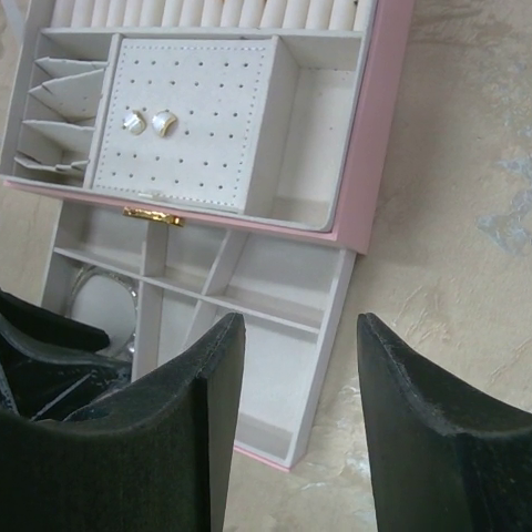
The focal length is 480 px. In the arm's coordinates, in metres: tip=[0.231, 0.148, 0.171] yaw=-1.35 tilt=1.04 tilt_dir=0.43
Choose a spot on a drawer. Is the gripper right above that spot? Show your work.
Drawer: at (147, 279)
Spot straight below the gripper: (388, 324)
Offset right in the picture ≈ -0.154 m
Offset up in the picture ≈ 0.030 m
Picture right, in the arm's axes = (cos(yaw), sin(yaw)) = (cos(-1.35), sin(-1.35)) = (0.219, -0.976)
Picture up, in the arm's axes = (-sin(yaw), cos(yaw)) = (0.976, 0.219)
Move = offset right × picture right + offset up × picture up = -0.154 × (0.219, -0.976) + 0.030 × (0.976, 0.219) = (-0.004, 0.157) m
Goal = tip + move = (0.231, 0.148) + (-0.004, 0.157) = (0.227, 0.305) m
Length of the move = √((-0.004)² + 0.157²) = 0.157 m
Lined up (within 0.02 m)? 0.157 ≥ 0.02, so no
